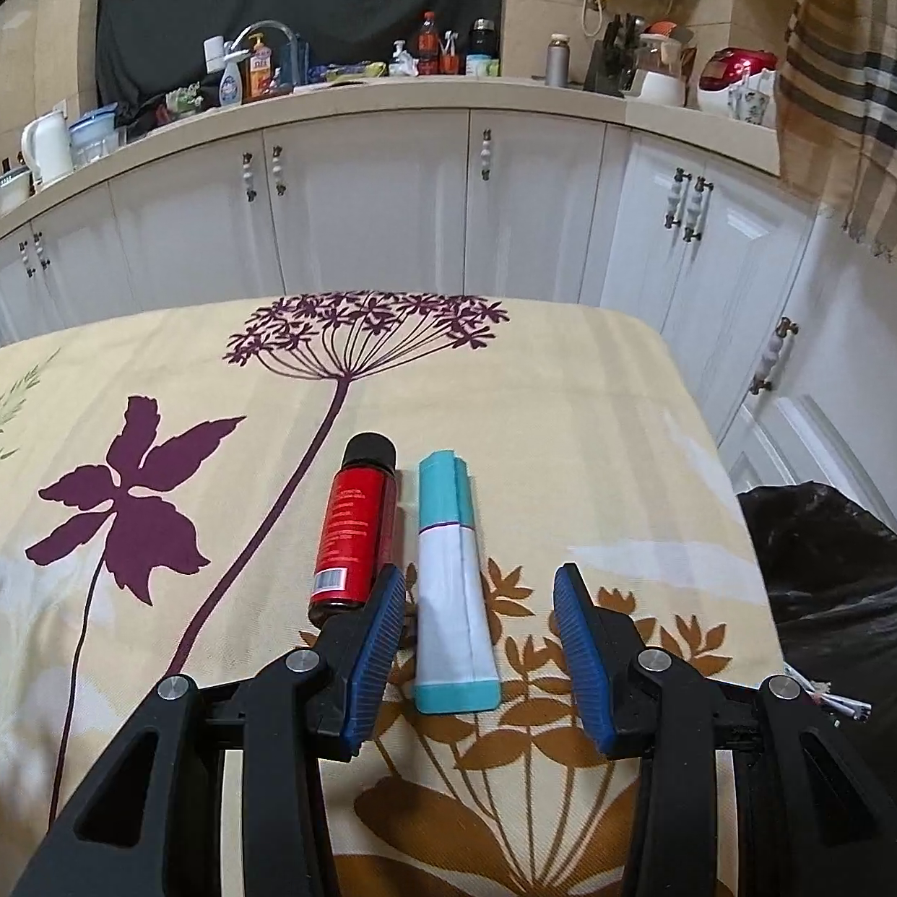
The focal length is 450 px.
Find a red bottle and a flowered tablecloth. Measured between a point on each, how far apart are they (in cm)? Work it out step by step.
Red bottle: at (357, 528), depth ≈ 13.0 cm
Flowered tablecloth: at (552, 391), depth ≈ 20.8 cm
Offset in the image plane ≈ 9.0 cm
Depth offset = 20.8 - 13.0 = 7.8 cm
Total distance = √(offset in the image plane² + depth offset²) = √(9.0² + 7.8²) = 11.9 cm
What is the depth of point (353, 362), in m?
0.22
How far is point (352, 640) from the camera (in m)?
0.09
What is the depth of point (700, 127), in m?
0.48
